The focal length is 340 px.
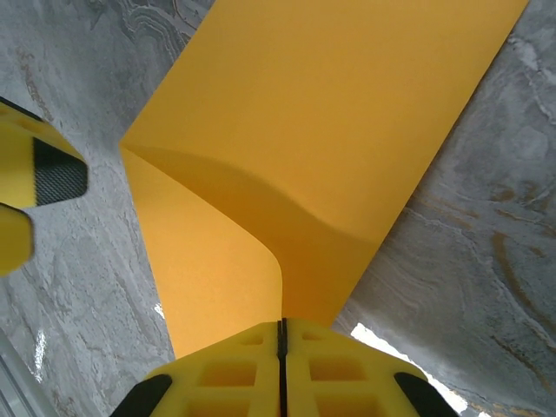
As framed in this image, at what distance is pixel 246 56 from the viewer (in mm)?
130

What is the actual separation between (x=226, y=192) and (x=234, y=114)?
1.20 inches

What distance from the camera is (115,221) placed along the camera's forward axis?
18.8cm

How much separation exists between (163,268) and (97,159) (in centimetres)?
10.2

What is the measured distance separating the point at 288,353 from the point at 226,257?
5.6 centimetres

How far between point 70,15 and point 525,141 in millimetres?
243

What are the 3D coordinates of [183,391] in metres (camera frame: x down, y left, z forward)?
(0.032, 0.017, 0.059)

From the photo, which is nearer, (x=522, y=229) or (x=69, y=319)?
(x=522, y=229)

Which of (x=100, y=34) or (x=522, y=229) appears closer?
(x=522, y=229)

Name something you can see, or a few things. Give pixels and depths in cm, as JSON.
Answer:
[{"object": "paper", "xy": [330, 130], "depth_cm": 11.3}]

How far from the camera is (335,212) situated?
113 millimetres

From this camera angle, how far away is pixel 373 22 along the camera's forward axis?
105 millimetres

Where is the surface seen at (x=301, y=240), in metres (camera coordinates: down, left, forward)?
(0.011, -0.008, 0.117)

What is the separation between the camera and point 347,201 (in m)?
0.112

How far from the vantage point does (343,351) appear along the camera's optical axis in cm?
7.1

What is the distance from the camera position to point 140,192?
135mm

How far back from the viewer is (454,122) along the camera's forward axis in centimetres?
9.8

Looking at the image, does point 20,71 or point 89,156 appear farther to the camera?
point 20,71
